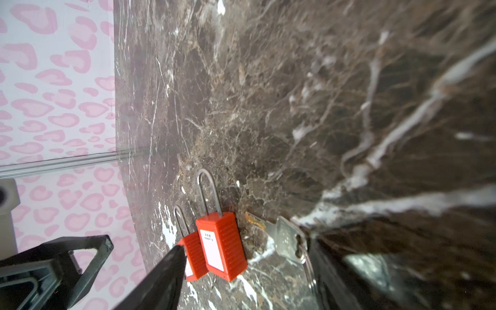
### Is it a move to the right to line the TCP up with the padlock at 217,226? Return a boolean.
False

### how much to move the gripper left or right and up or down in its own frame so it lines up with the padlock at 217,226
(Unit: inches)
You'd move 0.8 in to the left and 0.8 in down.

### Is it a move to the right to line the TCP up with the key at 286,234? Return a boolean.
True

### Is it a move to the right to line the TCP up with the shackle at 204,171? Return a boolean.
False

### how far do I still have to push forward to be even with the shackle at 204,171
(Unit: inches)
Looks like 2.8 in.

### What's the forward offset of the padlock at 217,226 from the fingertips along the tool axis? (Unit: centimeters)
About 3.8 cm, forward only.

